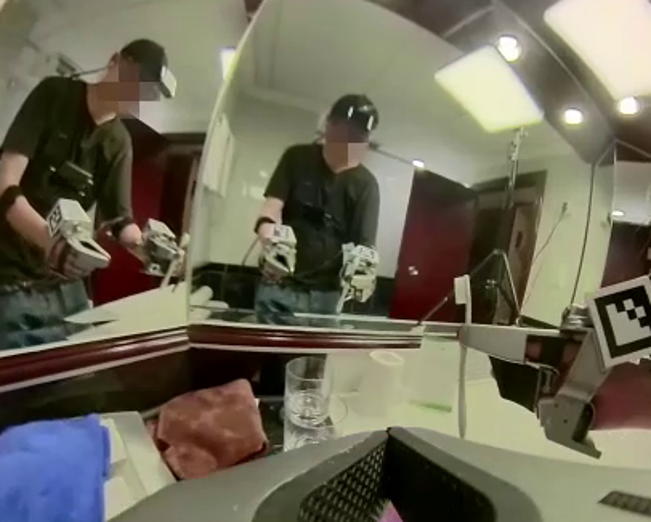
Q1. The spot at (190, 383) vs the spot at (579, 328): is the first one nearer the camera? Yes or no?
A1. no

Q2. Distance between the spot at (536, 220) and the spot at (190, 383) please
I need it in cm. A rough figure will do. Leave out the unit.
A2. 200

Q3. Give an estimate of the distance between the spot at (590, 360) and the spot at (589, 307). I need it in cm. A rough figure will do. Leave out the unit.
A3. 4

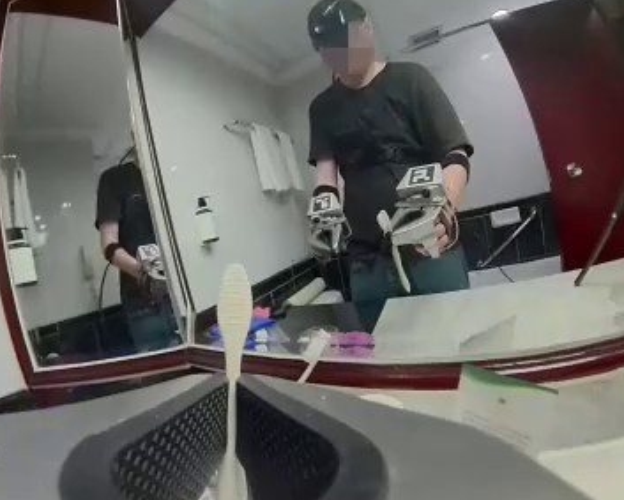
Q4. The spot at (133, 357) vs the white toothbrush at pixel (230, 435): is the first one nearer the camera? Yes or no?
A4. no

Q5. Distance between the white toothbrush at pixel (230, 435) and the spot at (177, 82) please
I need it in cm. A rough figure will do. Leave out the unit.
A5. 123

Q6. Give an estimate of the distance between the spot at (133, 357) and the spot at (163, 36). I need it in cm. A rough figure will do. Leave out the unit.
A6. 127

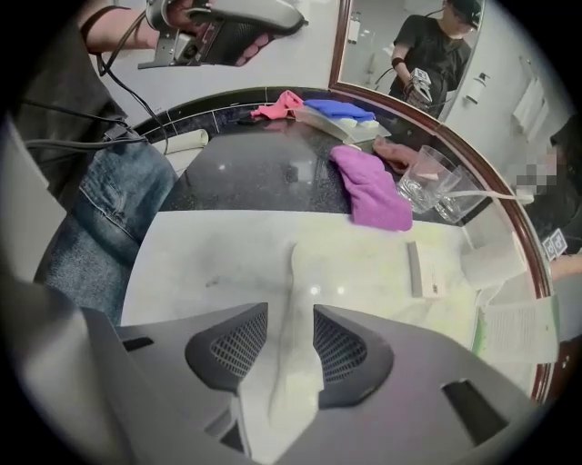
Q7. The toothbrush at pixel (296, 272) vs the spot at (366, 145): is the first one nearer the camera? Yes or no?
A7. yes

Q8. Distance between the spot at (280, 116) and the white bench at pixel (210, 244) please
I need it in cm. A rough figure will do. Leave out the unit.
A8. 46

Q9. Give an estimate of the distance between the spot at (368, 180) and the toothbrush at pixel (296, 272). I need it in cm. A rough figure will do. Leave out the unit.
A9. 16

